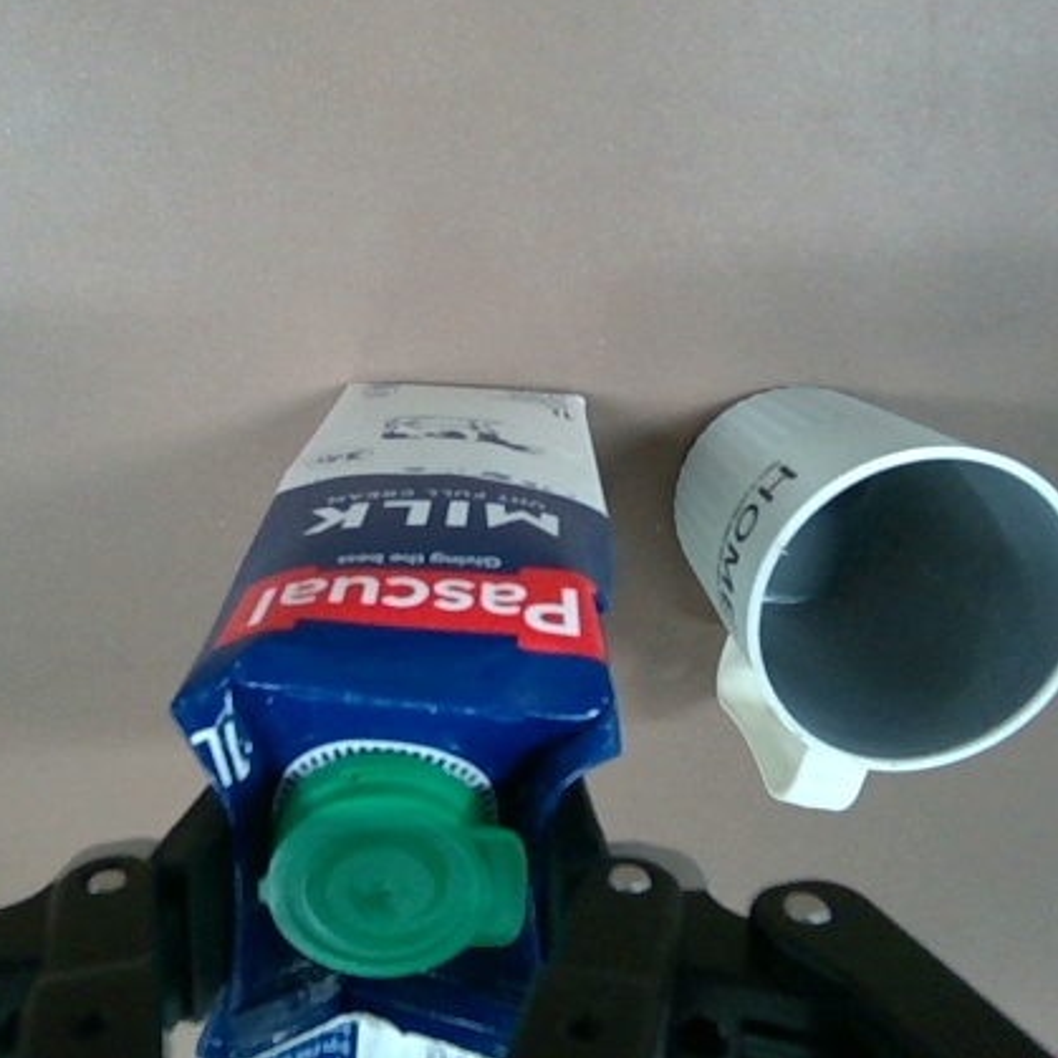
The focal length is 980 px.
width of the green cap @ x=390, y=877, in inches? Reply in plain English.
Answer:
The real-world width of the green cap @ x=390, y=877 is close to 1.3 in.
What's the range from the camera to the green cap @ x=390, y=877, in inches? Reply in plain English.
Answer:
Measured from the camera, the green cap @ x=390, y=877 is 5.0 in away.
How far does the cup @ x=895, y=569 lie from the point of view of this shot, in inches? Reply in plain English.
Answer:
Relative to the camera, the cup @ x=895, y=569 sits at a depth of 12.0 in.
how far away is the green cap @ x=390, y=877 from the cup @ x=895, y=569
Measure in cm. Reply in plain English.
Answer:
A string stretched from the cup @ x=895, y=569 to the green cap @ x=390, y=877 would measure 22.9 cm.
